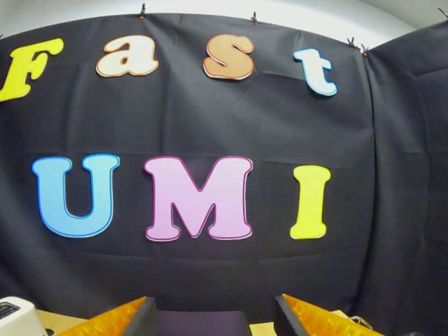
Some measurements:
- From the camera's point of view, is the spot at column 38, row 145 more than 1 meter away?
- No
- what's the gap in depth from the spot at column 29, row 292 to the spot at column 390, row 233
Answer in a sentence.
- The offset in depth of the spot at column 390, row 233 relative to the spot at column 29, row 292 is 0.280 meters.
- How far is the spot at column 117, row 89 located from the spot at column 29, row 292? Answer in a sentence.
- The spot at column 117, row 89 and the spot at column 29, row 292 are 0.934 meters apart.
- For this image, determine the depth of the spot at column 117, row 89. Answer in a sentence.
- The spot at column 117, row 89 has a depth from the camera of 0.832 meters.
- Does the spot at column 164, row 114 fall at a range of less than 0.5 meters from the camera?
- No
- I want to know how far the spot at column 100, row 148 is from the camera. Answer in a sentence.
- Relative to the camera, the spot at column 100, row 148 sits at a depth of 0.791 meters.
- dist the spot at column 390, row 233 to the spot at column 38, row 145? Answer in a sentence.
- The direct distance between the spot at column 390, row 233 and the spot at column 38, row 145 works out to 1.475 meters.
